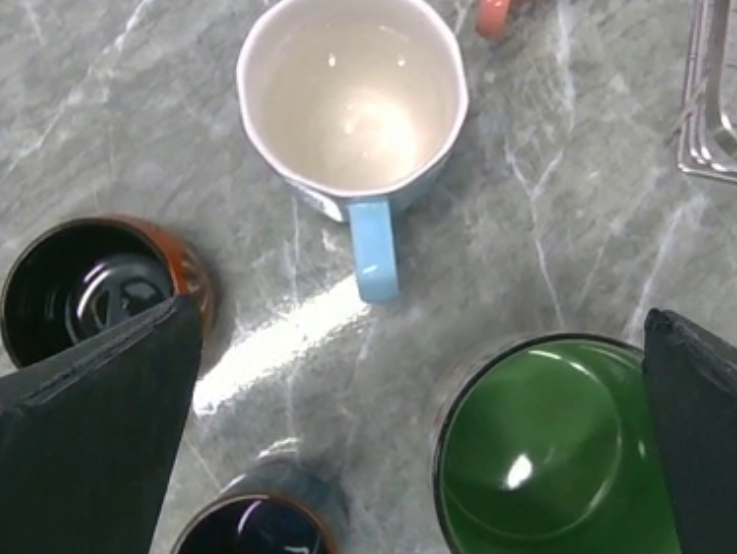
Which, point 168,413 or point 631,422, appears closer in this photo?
point 168,413

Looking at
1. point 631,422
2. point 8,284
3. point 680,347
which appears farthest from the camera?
point 631,422

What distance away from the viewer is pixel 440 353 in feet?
1.243

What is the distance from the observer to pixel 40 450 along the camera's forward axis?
99 mm

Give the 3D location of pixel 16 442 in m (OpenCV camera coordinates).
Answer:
(-0.040, 0.019, 0.093)

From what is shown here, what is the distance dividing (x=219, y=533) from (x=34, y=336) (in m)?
0.114

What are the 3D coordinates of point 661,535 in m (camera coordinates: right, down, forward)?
(0.111, 0.098, 0.288)

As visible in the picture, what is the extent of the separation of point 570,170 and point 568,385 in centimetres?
10.8

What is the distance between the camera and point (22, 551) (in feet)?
0.313

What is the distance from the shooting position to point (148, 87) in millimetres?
393

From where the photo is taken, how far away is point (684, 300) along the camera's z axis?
37.8cm

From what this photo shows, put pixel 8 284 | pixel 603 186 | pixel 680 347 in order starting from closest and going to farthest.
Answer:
pixel 680 347 < pixel 8 284 < pixel 603 186

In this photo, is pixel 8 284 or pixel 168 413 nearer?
pixel 168 413

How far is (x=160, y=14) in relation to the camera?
0.396 m

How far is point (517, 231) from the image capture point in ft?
1.256

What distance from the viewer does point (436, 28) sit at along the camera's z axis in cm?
27.7

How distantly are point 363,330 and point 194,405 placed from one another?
8.7 centimetres

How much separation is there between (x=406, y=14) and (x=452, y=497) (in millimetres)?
214

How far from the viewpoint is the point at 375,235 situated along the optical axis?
0.282 m

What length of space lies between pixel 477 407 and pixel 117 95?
0.768 feet

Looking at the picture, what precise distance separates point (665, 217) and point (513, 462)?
14.5cm

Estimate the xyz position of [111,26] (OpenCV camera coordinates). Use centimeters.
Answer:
(-12.9, -12.6, 39.6)

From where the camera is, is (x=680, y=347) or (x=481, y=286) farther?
(x=481, y=286)
